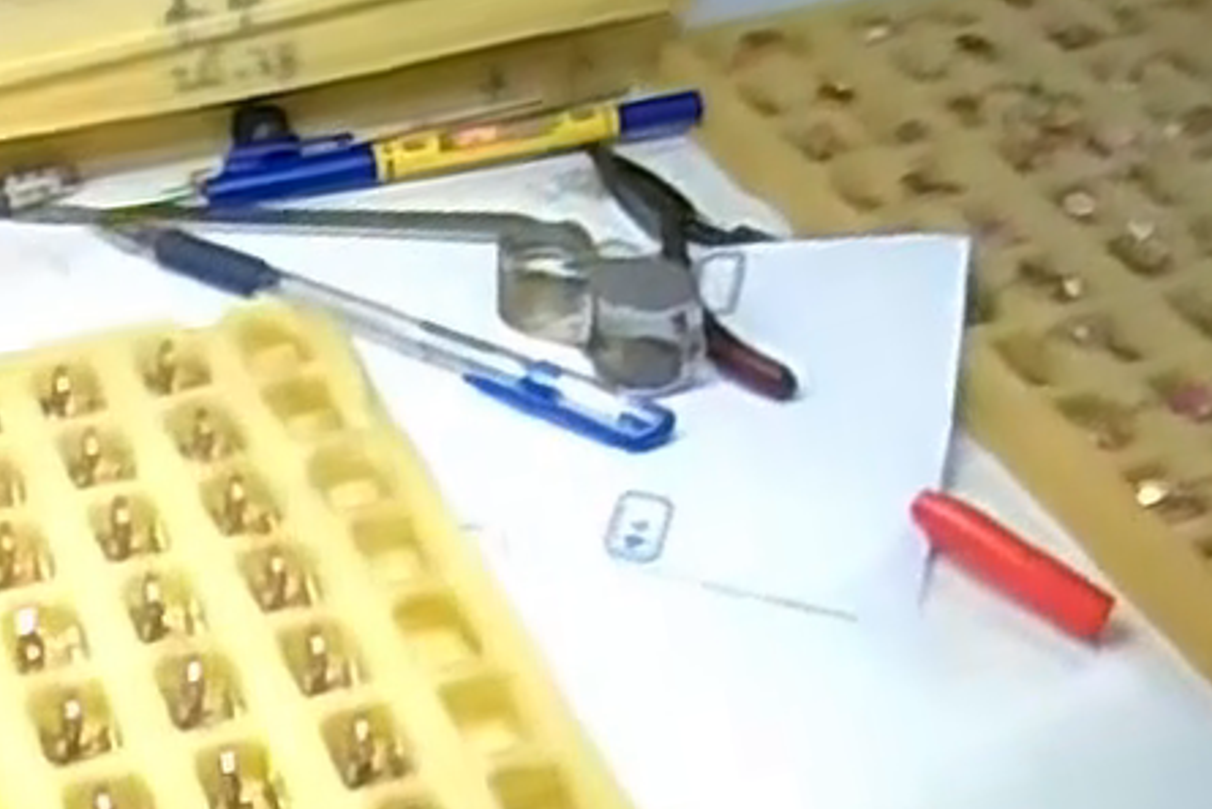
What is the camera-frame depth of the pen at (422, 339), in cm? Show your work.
Edge pixels: (104, 222), (670, 438)
Real size across the view ≈ 15.1 cm
Size in the image = √((670 - 104)² + (438 - 222)²) = 606 px
Focal length ≈ 1930 px
Distance from the camera = focal length × real size / size in the image = 1930 × 15.1 / 606 = 48.1 cm
